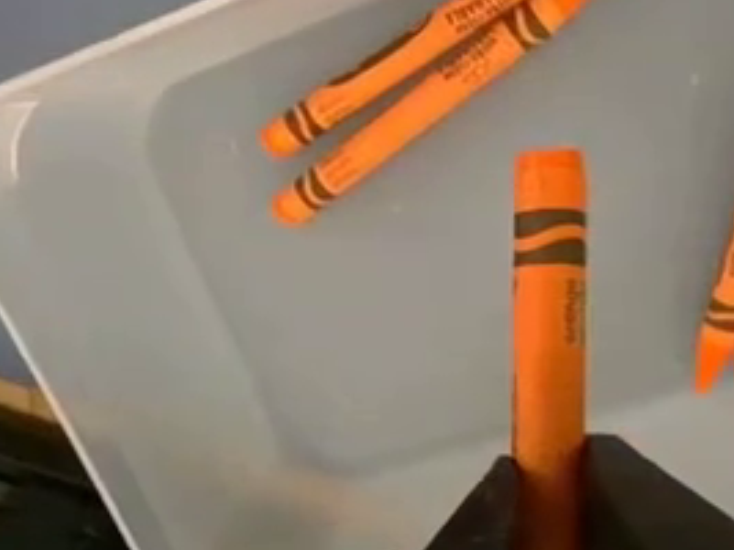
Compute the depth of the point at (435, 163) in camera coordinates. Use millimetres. 210mm.
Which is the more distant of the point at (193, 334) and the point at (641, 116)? The point at (193, 334).
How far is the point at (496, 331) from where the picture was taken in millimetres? 221mm.
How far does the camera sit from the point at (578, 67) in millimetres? 196mm.
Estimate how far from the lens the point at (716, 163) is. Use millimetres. 196mm.
